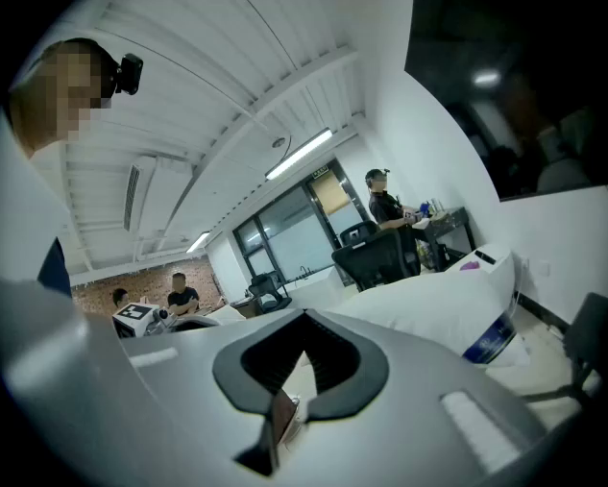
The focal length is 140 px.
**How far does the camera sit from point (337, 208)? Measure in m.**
3.059 m

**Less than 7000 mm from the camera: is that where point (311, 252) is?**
yes

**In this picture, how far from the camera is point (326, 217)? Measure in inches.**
125.4 in

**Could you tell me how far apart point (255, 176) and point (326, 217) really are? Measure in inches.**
68.4 in

